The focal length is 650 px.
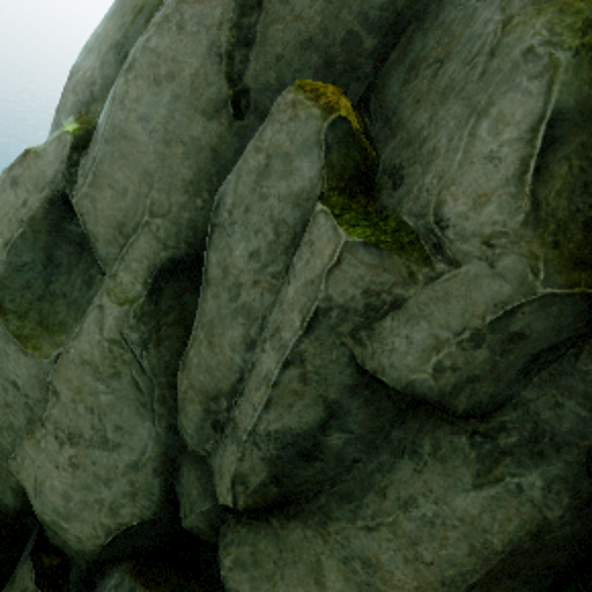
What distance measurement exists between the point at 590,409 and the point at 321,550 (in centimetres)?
255

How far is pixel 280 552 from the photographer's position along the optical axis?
598 centimetres

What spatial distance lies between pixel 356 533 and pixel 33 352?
4.26 meters

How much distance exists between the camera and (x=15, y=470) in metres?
7.83

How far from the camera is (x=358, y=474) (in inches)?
218

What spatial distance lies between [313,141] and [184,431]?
2.99 meters

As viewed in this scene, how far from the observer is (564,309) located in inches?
176

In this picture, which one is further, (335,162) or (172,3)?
(172,3)

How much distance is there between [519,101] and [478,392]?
6.10ft

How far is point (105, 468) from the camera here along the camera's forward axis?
23.1 ft

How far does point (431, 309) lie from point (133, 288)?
3154 mm

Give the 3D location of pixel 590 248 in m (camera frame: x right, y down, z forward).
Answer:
(1.80, -0.24, 4.55)

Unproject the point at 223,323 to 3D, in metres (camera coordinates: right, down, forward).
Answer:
(-0.67, 0.27, 5.92)

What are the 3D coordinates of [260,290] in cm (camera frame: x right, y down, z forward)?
(-33, -2, 566)

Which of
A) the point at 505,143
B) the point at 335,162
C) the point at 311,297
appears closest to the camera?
the point at 505,143

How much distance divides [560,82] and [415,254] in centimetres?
122

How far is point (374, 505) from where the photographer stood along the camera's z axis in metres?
5.39

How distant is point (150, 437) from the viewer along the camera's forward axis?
687 cm

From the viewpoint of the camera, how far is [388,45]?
583cm

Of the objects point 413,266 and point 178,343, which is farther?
point 178,343

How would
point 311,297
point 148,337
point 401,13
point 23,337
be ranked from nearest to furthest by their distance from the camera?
1. point 311,297
2. point 401,13
3. point 148,337
4. point 23,337

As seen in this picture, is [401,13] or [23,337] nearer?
[401,13]

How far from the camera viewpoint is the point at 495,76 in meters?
4.76
